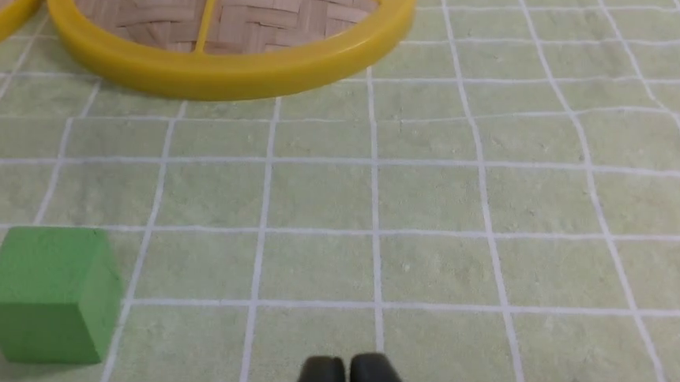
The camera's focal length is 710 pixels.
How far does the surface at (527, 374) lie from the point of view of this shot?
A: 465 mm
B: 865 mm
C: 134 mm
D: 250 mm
D

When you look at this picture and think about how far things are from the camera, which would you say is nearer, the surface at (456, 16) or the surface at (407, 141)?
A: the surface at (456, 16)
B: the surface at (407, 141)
B

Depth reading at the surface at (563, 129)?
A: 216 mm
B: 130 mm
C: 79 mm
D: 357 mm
D

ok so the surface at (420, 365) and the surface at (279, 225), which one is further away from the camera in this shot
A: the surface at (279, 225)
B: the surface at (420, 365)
A

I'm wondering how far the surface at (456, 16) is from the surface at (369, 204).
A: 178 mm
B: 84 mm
A

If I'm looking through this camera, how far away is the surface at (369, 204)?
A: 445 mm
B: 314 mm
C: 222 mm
B

